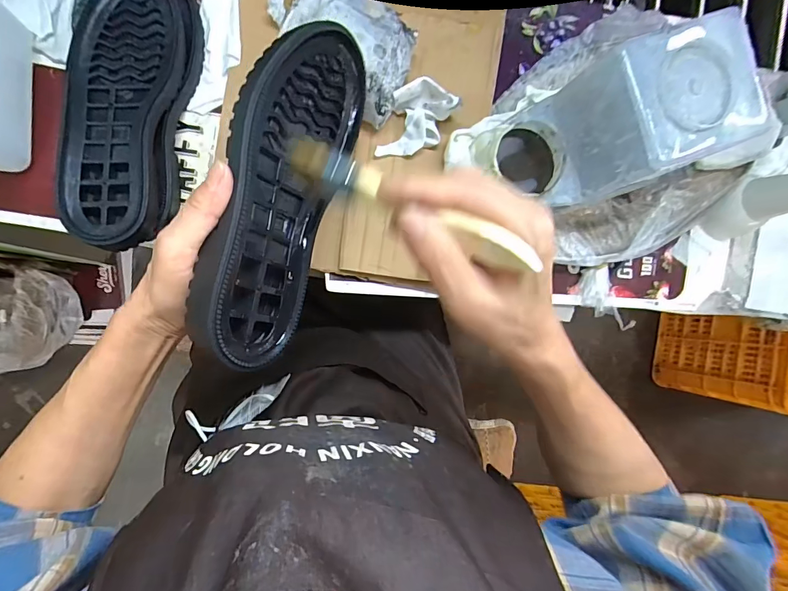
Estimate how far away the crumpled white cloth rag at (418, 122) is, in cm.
35.9
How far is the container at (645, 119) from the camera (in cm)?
34.3
